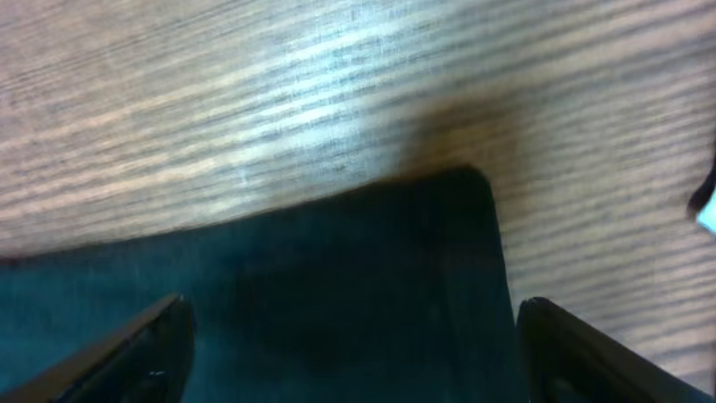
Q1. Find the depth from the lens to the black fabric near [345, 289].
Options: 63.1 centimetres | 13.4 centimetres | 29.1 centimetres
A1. 13.4 centimetres

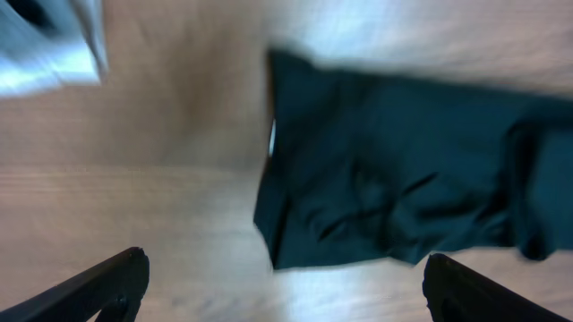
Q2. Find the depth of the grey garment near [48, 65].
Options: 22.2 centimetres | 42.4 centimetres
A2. 22.2 centimetres

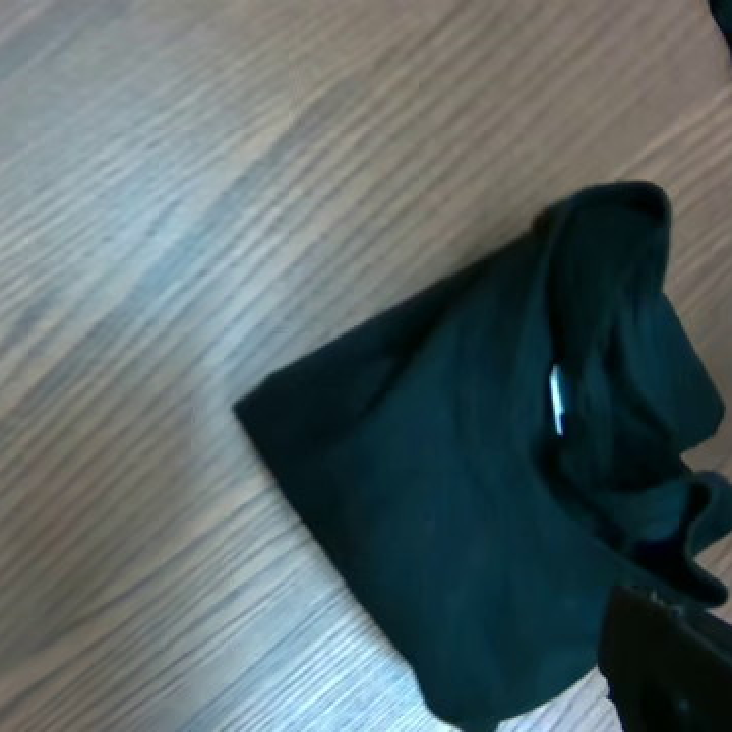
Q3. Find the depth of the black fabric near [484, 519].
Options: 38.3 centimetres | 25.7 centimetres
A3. 25.7 centimetres

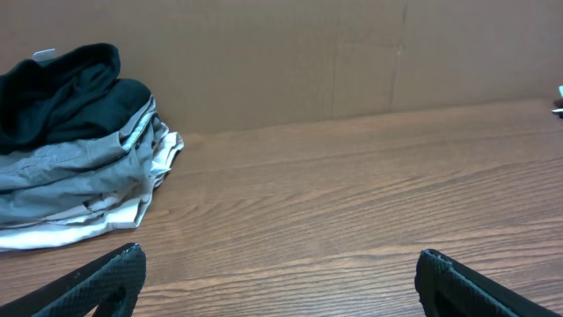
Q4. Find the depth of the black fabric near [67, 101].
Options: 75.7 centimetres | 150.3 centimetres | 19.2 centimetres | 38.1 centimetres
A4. 38.1 centimetres

